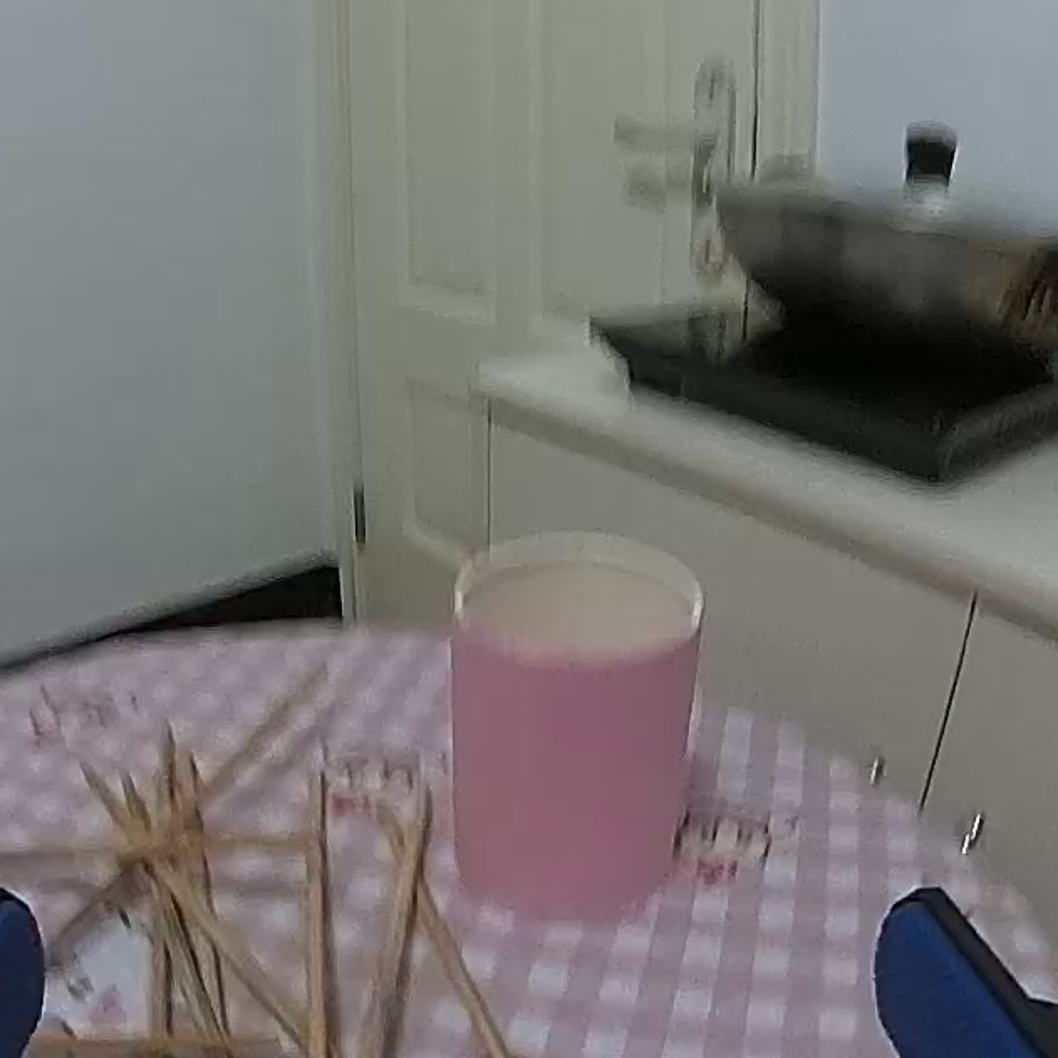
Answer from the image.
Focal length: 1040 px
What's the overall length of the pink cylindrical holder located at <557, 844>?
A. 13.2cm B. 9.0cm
A
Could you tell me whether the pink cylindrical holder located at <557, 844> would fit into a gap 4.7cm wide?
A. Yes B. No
B
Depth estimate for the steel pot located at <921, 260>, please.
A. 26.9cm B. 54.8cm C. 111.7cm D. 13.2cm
B
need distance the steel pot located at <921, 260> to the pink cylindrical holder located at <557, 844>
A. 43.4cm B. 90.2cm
A
